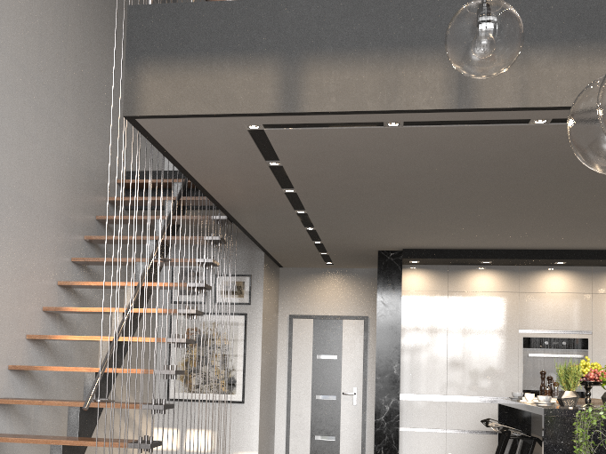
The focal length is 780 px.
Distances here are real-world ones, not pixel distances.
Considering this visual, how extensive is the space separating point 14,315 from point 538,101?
11.9ft

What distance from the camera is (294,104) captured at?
13.2 ft

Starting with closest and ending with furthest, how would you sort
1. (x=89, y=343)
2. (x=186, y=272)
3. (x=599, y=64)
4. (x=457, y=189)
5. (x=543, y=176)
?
(x=599, y=64)
(x=543, y=176)
(x=457, y=189)
(x=89, y=343)
(x=186, y=272)

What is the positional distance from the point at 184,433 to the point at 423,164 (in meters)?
4.77

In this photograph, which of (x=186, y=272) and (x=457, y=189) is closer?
(x=457, y=189)

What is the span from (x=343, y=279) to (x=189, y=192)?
2.85m

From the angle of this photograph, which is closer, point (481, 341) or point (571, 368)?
point (571, 368)

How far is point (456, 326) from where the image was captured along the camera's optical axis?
27.4 feet

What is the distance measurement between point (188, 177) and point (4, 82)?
137 centimetres

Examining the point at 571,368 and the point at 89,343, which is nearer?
the point at 571,368

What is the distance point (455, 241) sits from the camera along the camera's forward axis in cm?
761

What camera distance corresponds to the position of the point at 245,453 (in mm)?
8227

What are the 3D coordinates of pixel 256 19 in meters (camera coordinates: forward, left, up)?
(4.13, 0.24, 1.05)

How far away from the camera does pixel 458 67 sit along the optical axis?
6.43 ft

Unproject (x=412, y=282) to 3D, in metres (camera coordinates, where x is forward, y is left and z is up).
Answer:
(8.50, -1.19, -0.62)

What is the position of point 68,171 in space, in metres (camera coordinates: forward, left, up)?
(6.26, 1.88, 0.44)

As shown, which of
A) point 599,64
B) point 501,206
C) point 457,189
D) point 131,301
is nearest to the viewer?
point 599,64

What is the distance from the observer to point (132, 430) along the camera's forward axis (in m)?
7.66

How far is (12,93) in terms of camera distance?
5380 mm

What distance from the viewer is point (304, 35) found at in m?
4.08

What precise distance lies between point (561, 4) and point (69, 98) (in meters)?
3.91

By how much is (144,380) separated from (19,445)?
9.24ft

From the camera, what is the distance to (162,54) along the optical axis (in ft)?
13.6
